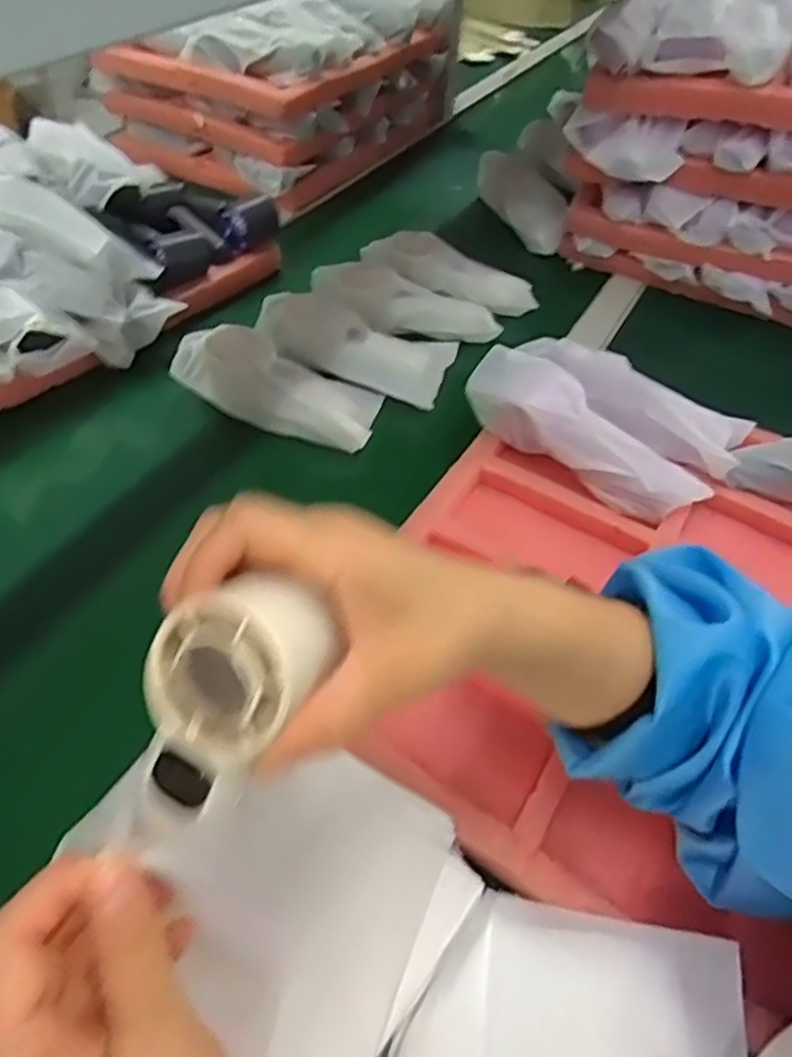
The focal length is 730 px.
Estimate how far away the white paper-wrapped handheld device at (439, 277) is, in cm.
80.6
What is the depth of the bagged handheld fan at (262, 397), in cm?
66.3
